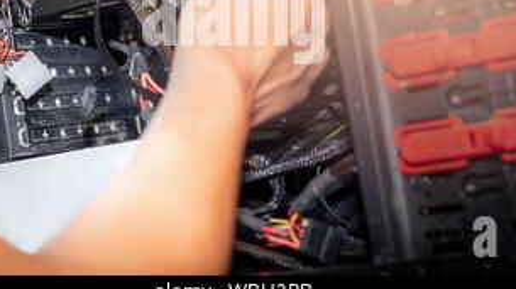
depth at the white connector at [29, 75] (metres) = 0.874
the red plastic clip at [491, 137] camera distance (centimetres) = 63.7
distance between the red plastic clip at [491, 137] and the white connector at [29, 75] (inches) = 16.2
